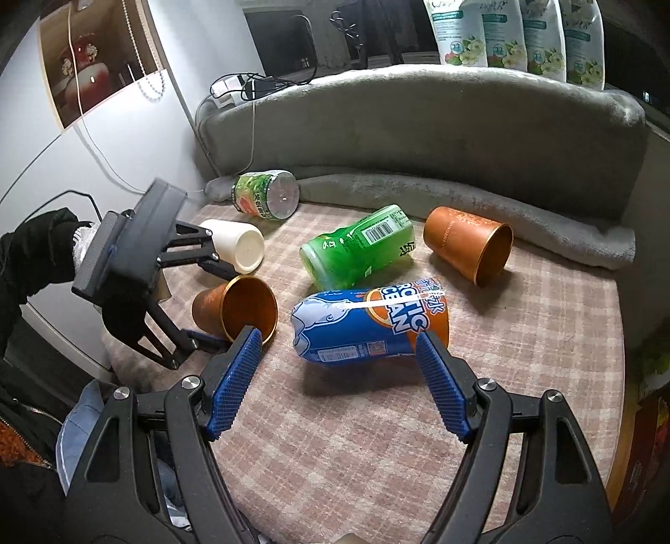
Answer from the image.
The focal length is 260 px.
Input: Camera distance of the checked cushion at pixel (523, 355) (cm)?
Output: 18.2cm.
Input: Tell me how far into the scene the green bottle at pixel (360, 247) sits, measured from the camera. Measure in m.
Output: Around 0.260m.
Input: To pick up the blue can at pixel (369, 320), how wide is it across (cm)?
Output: It measures about 5.7cm.
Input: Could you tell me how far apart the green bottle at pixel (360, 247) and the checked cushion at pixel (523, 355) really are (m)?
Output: Around 0.196m, point to point.
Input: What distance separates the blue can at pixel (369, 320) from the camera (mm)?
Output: It's 191mm away.
